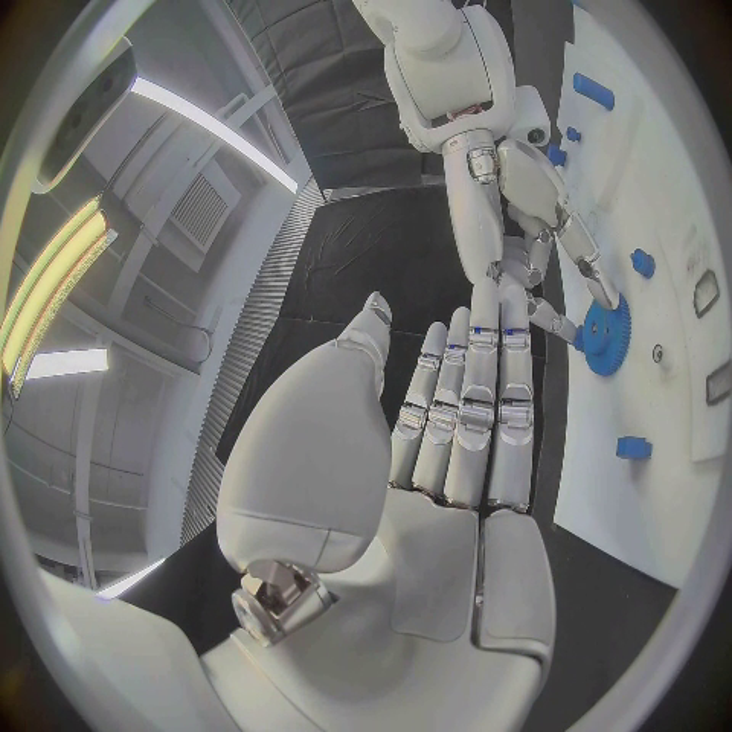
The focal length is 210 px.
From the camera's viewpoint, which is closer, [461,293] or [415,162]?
[461,293]

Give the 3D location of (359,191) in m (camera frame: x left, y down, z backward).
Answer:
(0.072, -0.994, -1.246)

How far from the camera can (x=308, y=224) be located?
1471mm

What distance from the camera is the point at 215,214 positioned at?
5.192ft

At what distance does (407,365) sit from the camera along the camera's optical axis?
73.5 centimetres

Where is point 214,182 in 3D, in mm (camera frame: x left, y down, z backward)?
(1609, -1551, -1452)

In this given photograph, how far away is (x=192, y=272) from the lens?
59.10 inches

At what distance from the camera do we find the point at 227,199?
5.495ft

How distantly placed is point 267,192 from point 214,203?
670 millimetres

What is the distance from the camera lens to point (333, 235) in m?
1.179

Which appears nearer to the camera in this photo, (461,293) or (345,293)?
(461,293)

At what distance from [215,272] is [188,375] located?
842mm

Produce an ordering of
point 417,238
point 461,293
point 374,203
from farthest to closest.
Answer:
point 374,203
point 417,238
point 461,293

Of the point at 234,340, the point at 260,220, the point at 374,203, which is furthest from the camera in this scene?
the point at 260,220

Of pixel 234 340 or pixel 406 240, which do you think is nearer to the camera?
pixel 406 240

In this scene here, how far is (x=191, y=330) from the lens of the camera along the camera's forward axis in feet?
4.792

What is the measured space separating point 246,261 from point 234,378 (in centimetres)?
101.6

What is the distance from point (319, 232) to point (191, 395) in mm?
1415

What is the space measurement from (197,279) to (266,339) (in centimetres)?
120.8

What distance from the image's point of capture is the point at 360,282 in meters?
0.958

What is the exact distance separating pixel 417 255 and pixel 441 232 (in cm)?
15.6

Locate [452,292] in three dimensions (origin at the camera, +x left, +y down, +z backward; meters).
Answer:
(-0.320, -0.238, -0.741)

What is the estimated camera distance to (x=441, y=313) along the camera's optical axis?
0.736 meters
